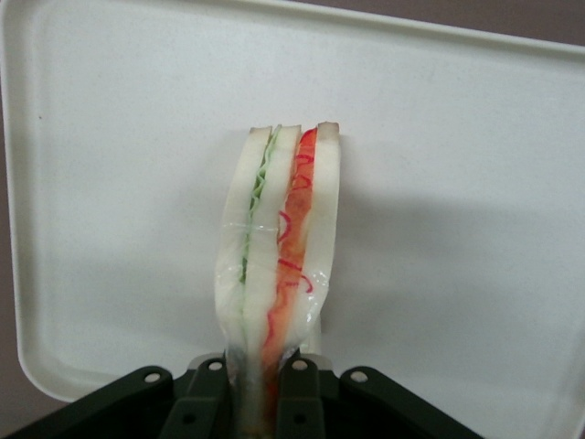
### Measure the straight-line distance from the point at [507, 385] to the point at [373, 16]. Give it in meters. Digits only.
0.247

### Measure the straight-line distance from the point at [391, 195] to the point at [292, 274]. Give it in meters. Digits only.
0.106

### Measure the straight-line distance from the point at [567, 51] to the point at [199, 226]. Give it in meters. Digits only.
0.225

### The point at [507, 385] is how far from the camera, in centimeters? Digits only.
23.9

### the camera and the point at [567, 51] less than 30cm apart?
yes

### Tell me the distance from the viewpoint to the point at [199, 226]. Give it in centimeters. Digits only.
22.1

